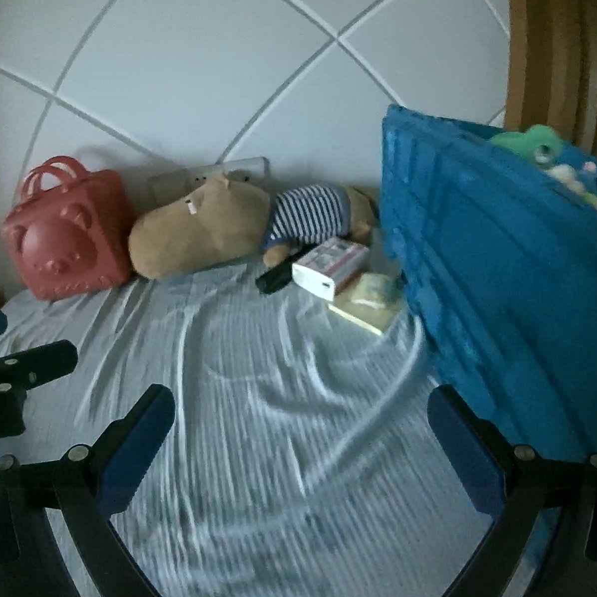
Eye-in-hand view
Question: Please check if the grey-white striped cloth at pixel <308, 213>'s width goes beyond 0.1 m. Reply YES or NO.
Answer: YES

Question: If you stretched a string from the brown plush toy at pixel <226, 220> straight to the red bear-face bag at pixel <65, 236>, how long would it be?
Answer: 0.313 m

